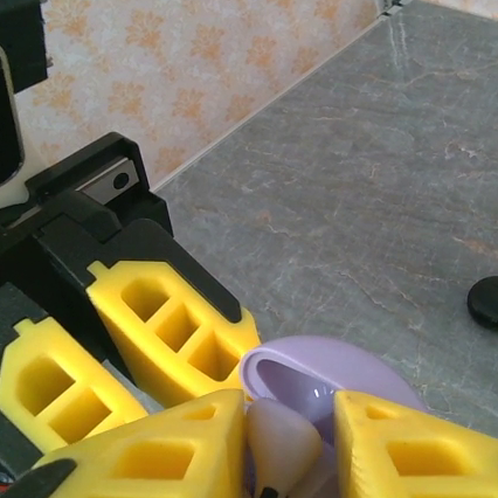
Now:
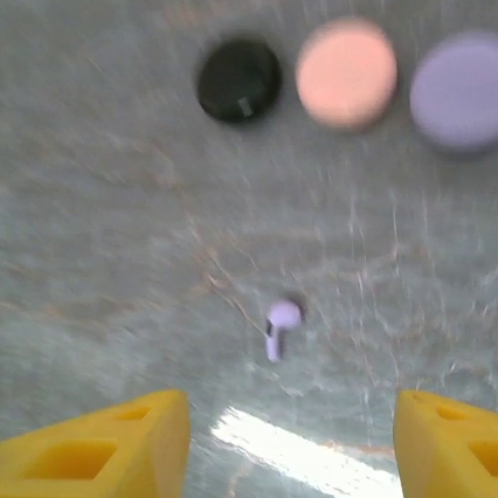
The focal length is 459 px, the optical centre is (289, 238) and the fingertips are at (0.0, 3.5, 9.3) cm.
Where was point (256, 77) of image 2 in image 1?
out of view
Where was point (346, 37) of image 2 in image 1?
out of view
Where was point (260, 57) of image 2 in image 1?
out of view
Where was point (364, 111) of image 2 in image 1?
out of view
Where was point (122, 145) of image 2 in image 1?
[394, 290]
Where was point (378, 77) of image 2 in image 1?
out of view
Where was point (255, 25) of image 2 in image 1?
out of view
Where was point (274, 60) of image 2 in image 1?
out of view
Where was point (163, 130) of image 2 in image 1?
[427, 299]
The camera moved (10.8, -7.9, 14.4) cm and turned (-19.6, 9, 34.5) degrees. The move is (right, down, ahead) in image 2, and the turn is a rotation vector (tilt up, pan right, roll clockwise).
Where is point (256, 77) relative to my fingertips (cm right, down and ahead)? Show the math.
Match in image 1: out of view, so can't triangulate
Depth: about 23.4 cm
Right of the camera = (x - centre x) * depth / focal length = (256 - 289) * 23.4 / 459 = -1.7 cm
Down from the camera = (y - centre y) * depth / focal length = (77 - 238) * 23.4 / 459 = -8.2 cm
From the fingertips = (right, down, depth) - fingertips = (-1.7, -8.2, 23.4) - (0.0, 3.5, 9.3) = (-1.7, -11.7, 14.1) cm
Between the fingers? no
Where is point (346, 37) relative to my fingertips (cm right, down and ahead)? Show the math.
Match in image 1: out of view, so can't triangulate
Depth: about 21.8 cm
Right of the camera = (x - centre x) * depth / focal length = (346 - 289) * 21.8 / 459 = 2.7 cm
Down from the camera = (y - centre y) * depth / focal length = (37 - 238) * 21.8 / 459 = -9.5 cm
From the fingertips = (right, down, depth) - fingertips = (2.7, -9.5, 21.8) - (0.0, 3.5, 9.3) = (2.7, -13.0, 12.5) cm
Between the fingers? no
